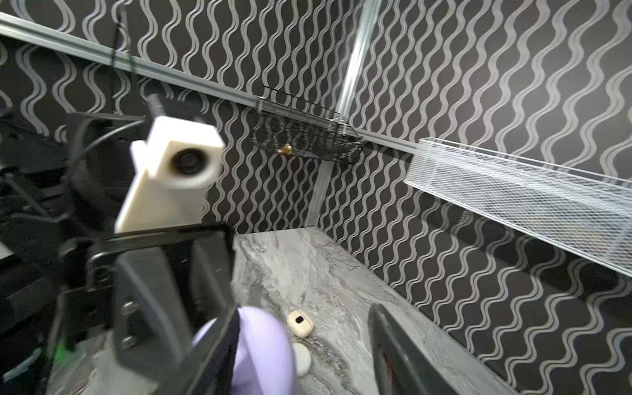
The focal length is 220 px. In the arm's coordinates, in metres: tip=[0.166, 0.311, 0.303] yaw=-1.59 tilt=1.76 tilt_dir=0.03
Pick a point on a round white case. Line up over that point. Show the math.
Round white case: at (302, 358)
Where the gripper would land: (289, 356)
Error right in the picture ≈ 0.077 m
Error up in the picture ≈ 0.213 m
Picture right, in the arm's axes = (cos(yaw), sin(yaw)) = (cos(-1.59), sin(-1.59)) = (-0.019, -1.000)
Picture up, in the arm's axes = (-sin(yaw), cos(yaw)) = (1.000, -0.019)
Move = error right * picture right + error up * picture up = 0.077 * (-0.019, -1.000) + 0.213 * (1.000, -0.019) = (0.212, -0.081) m
New position = tip + move = (0.166, 0.311) + (0.212, -0.081) = (0.378, 0.230) m
Length of the move = sqrt(0.212^2 + (-0.081)^2) = 0.227 m
Already lined up (within 0.02 m)? 0.227 >= 0.02, so no
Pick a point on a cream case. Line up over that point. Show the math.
Cream case: at (300, 323)
Where the gripper would land: (289, 356)
Error right in the picture ≈ 0.071 m
Error up in the picture ≈ 0.276 m
Picture right, in the arm's axes = (cos(yaw), sin(yaw)) = (cos(-1.59), sin(-1.59)) = (-0.019, -1.000)
Picture up, in the arm's axes = (-sin(yaw), cos(yaw)) = (1.000, -0.019)
Move = error right * picture right + error up * picture up = 0.071 * (-0.019, -1.000) + 0.276 * (1.000, -0.019) = (0.275, -0.076) m
New position = tip + move = (0.166, 0.311) + (0.275, -0.076) = (0.441, 0.235) m
Length of the move = sqrt(0.275^2 + (-0.076)^2) = 0.285 m
Already lined up (within 0.02 m)? 0.285 >= 0.02, so no
